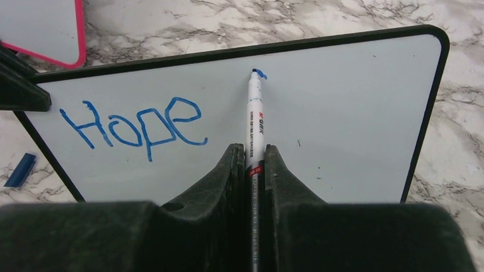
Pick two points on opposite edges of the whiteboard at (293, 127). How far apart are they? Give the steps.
Real size ≈ 29.5 cm
Endpoints: (48, 156), (430, 111)
Size in pixels = √((430 - 48)² + (156 - 111)²) = 385 px
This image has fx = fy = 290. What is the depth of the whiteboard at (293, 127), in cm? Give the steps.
Depth = focal length · real size / size in pixels = 290 · 29.5 / 385 = 22.2 cm
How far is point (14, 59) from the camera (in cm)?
17.6
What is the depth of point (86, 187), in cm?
23.5
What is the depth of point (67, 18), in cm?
31.9
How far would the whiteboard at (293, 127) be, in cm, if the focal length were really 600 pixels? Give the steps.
Depth = focal length · real size / size in pixels = 600 · 29.5 / 385 = 46.0 cm
